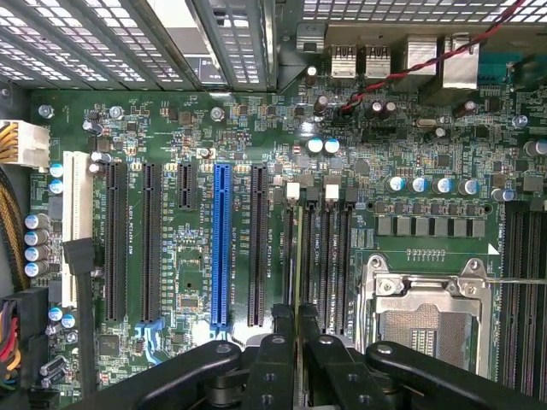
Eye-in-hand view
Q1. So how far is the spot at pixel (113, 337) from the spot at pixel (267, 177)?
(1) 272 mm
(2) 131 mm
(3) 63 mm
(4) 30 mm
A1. 2

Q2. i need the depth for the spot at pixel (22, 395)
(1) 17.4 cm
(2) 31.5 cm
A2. 1

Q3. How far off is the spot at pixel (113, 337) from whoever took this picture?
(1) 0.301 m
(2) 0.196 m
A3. 2

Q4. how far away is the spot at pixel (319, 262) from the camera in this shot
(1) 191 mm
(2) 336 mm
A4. 1

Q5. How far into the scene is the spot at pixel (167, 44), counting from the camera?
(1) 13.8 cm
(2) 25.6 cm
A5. 1

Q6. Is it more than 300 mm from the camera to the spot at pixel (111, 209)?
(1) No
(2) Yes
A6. 1

